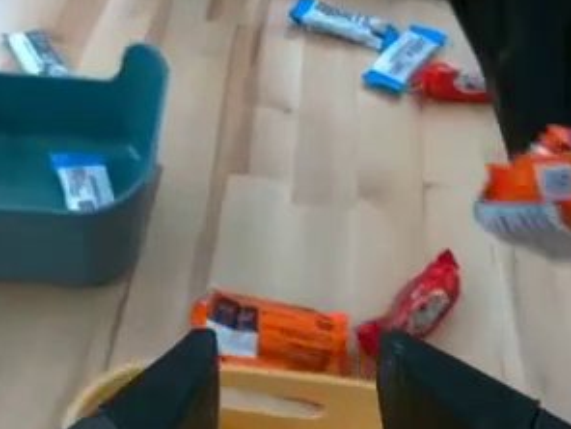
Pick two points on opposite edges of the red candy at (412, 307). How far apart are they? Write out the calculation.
True span: about 2.5 cm
Opposite edges: (399, 293), (431, 329)
Span in the image = sqrt((431 - 399)^2 + (329 - 293)^2) = 48 px
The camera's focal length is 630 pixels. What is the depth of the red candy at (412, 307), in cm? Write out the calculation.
Depth = focal length * true span / span in the image = 630 * 2.5 / 48 = 32.8 cm
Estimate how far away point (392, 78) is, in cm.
48.4
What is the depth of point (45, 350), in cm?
32.8
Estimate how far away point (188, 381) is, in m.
0.083
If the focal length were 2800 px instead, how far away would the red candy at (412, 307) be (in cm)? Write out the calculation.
Depth = focal length * true span / span in the image = 2800 * 2.5 / 48 = 145.8 cm
